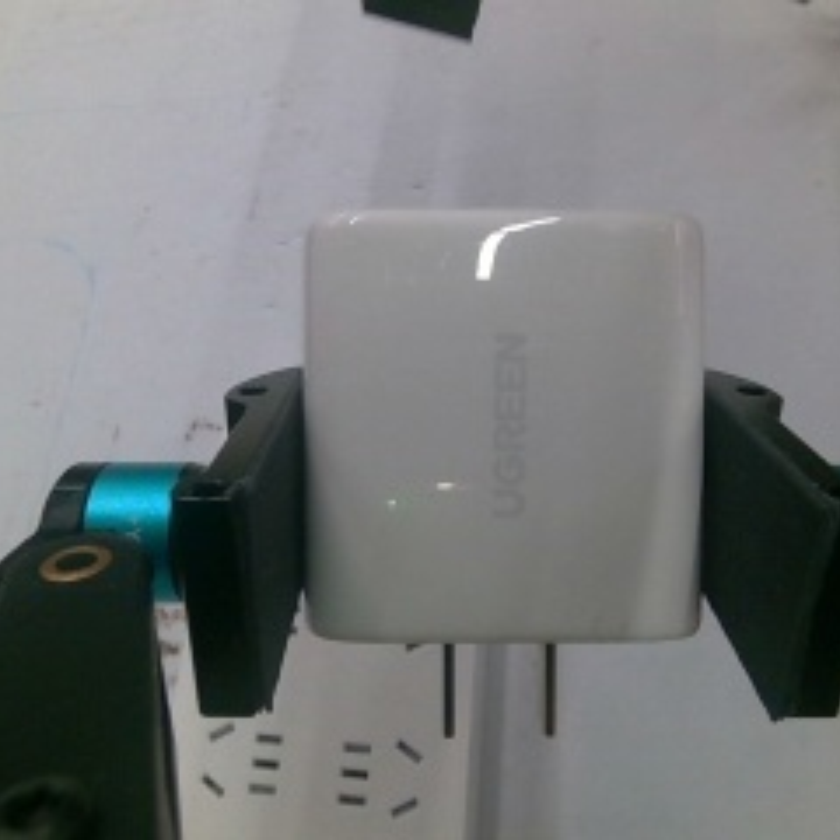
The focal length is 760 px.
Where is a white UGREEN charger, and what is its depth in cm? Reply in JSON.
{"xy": [505, 369], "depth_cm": 8.9}
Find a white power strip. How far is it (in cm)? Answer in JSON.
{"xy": [341, 768], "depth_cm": 19.8}
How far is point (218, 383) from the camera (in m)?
0.282
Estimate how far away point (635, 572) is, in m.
0.089
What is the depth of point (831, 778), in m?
0.204
